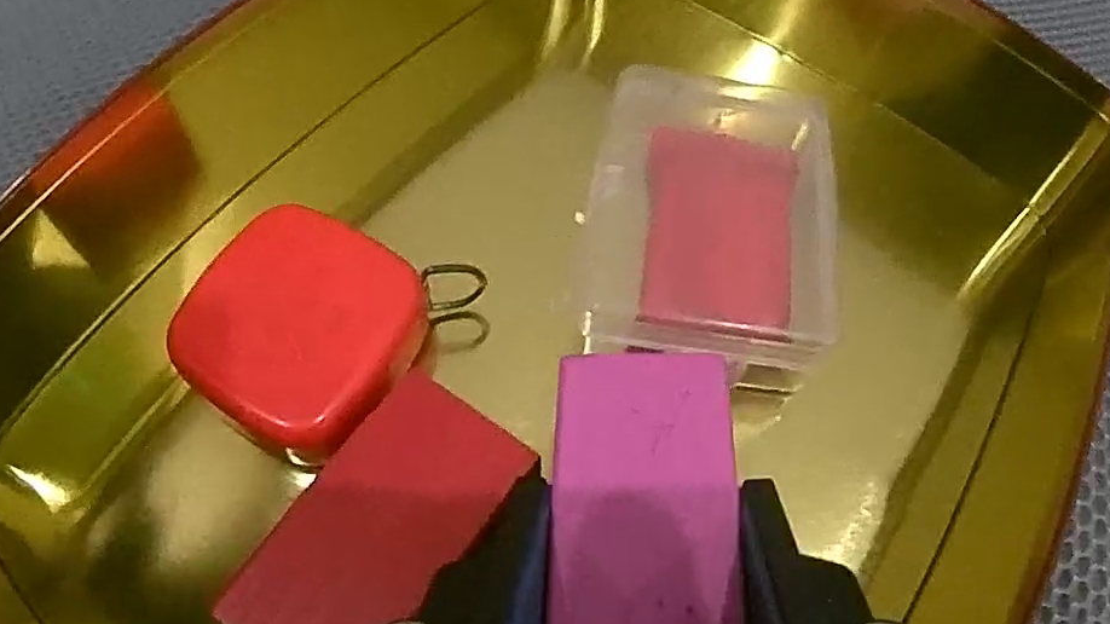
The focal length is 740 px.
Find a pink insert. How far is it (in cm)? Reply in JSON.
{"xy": [643, 570], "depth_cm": 10.1}
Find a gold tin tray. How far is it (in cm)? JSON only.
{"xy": [65, 514], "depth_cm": 14.8}
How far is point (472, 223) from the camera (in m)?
0.212
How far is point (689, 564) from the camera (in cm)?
10.1
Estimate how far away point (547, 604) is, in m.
0.099
